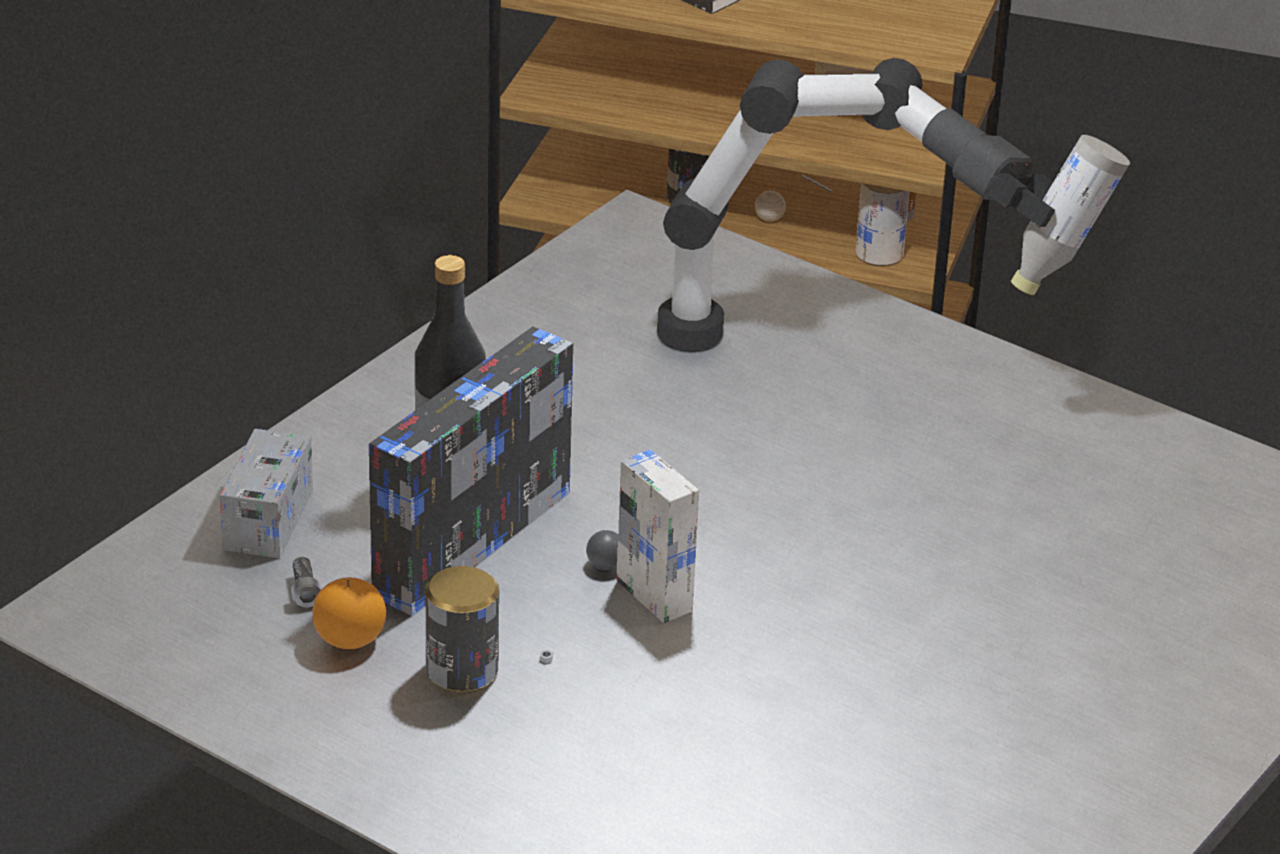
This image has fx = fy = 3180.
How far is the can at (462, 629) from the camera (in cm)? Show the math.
True span ≈ 12.7 cm
Endpoints: (462, 566), (462, 691)
Apparent span = 691 - 566 = 125 px
Distance from the camera = focal length * true span / apparent span = 3180 * 12.7 / 125 = 323.1 cm
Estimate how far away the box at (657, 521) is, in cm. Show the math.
True span ≈ 16.9 cm
Endpoints: (654, 614), (660, 458)
Apparent span = sqrt((660 - 654)^2 + (614 - 458)^2) = 156 px
Distance from the camera = focal length * true span / apparent span = 3180 * 16.9 / 156 = 344.5 cm
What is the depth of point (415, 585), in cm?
329.7
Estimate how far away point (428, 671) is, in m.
3.223
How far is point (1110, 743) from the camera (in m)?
3.183
